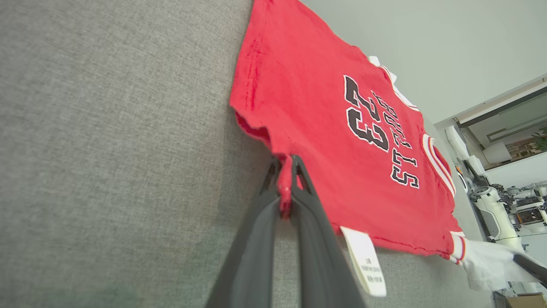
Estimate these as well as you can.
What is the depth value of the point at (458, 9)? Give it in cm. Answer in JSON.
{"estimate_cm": 63.1}

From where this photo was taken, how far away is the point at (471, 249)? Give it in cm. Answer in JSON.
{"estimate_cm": 25.6}

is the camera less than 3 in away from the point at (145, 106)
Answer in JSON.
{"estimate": false}

